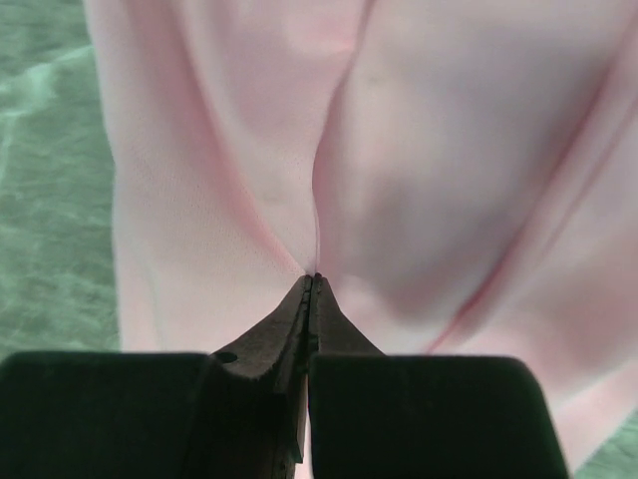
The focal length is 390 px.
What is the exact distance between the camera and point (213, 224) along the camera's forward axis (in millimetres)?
164

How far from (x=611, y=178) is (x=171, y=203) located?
0.162 m

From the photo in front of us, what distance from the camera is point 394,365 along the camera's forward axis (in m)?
0.033

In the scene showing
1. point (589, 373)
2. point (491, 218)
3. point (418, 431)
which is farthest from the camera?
point (589, 373)

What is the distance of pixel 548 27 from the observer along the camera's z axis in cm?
11.4

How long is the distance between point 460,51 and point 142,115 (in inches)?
4.57

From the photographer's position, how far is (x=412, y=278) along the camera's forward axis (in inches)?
6.25

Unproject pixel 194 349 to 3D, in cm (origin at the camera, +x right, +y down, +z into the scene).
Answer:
(-6.9, 5.8, 20.3)

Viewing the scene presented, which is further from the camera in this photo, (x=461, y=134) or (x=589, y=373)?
(x=589, y=373)

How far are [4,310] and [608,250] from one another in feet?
0.991

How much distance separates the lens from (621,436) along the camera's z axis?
185mm

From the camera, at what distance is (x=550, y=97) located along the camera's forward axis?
0.402 feet

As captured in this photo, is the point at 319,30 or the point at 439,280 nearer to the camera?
the point at 319,30

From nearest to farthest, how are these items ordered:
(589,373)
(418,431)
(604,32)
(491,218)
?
(418,431), (604,32), (491,218), (589,373)

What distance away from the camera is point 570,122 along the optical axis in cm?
12.5

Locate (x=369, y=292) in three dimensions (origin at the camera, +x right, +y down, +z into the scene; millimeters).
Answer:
(18, 23, 166)

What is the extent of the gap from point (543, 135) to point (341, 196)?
0.072 m

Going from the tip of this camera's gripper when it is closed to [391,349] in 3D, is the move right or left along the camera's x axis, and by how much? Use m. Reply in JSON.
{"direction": "right", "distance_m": 0.034}

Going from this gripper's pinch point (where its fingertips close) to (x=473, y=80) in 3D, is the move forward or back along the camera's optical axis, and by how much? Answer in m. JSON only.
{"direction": "back", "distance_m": 0.025}

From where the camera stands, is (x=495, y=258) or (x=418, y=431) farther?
(x=495, y=258)

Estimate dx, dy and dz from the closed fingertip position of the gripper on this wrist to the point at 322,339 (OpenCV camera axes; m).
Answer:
(0.004, 0.004, -0.064)

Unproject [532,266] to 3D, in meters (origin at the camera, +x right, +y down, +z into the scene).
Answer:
(0.077, 0.011, 0.146)

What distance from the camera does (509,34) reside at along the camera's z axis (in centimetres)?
11.6

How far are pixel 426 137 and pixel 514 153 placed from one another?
0.030m

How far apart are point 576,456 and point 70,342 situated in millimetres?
279

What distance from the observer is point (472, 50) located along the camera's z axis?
0.120m

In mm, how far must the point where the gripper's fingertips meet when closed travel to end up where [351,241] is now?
24
